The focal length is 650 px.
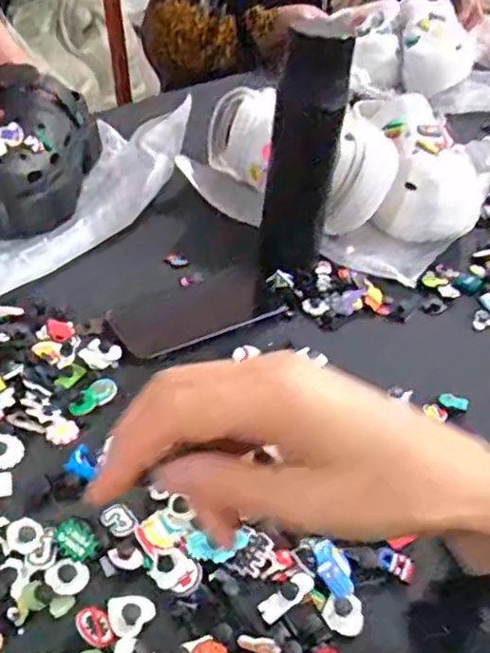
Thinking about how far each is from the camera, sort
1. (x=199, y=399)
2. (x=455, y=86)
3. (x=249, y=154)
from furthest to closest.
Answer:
1. (x=455, y=86)
2. (x=249, y=154)
3. (x=199, y=399)

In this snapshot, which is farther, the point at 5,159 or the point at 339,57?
the point at 5,159

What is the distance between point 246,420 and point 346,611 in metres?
0.232

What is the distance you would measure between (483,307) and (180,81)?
34.60 inches

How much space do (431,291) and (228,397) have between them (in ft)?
1.640

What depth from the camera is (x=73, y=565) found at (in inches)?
15.54

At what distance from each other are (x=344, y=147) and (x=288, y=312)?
178 mm

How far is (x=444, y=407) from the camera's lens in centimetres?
54.3

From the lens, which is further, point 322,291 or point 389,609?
point 322,291

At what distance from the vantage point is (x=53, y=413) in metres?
0.500

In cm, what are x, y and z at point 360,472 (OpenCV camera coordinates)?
(4.0, 5.0, 22.3)

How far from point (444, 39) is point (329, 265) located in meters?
0.618

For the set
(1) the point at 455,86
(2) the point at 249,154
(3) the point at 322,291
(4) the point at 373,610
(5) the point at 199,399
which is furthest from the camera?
(1) the point at 455,86

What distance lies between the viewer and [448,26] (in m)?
1.105

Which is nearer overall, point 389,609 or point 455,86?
point 389,609

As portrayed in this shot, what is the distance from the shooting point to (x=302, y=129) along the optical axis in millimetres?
630

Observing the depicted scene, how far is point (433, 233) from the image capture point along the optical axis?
2.335 feet

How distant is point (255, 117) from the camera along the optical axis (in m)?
0.706

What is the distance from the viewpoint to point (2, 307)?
1.932 ft

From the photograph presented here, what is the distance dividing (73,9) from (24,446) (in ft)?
8.262

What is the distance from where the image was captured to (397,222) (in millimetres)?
725

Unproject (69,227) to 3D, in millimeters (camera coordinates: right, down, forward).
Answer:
(-180, -101, 668)

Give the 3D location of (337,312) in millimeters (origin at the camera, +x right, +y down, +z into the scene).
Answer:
(89, -13, 639)
